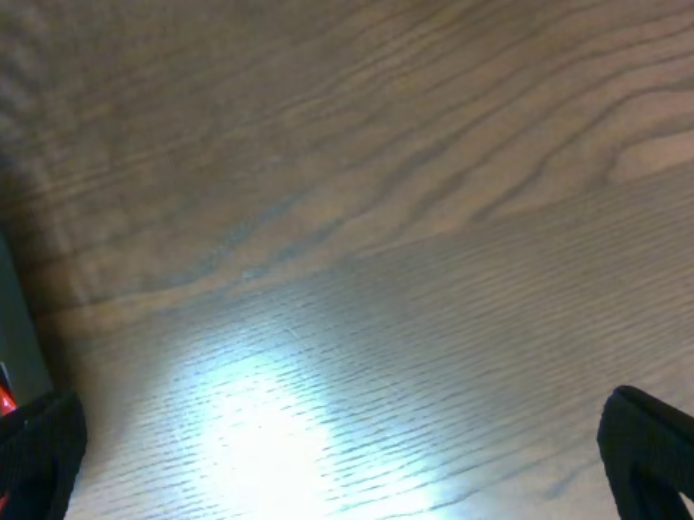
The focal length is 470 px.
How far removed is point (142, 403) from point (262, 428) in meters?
0.073

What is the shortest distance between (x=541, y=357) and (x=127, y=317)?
24.1cm

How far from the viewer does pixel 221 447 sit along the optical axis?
0.929ft

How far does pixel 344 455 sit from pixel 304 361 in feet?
0.212

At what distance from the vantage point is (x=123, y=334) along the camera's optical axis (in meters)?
0.271

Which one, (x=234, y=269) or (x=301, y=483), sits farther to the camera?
(x=301, y=483)

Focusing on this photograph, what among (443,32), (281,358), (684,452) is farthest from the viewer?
(281,358)

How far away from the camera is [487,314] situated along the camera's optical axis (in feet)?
0.883

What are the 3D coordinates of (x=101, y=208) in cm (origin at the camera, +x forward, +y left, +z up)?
(25.9, 13.6, 2.8)

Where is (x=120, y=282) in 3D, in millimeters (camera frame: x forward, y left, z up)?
(266, 129, -13)

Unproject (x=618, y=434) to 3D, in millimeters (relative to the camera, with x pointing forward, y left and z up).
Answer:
(87, -51, -33)

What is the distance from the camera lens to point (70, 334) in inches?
10.67

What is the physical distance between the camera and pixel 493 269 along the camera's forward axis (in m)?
0.265

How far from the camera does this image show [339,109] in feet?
0.821

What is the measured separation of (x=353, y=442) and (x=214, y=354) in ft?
0.323

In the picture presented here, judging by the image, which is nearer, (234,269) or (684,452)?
(684,452)

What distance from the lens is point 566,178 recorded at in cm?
25.6

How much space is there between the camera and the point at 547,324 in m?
0.270

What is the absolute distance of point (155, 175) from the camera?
25.6 cm

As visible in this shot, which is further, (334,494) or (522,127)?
(334,494)

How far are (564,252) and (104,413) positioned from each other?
0.285m

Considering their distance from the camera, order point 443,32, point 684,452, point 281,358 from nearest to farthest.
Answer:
point 684,452 < point 443,32 < point 281,358

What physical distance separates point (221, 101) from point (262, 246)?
8.0 centimetres
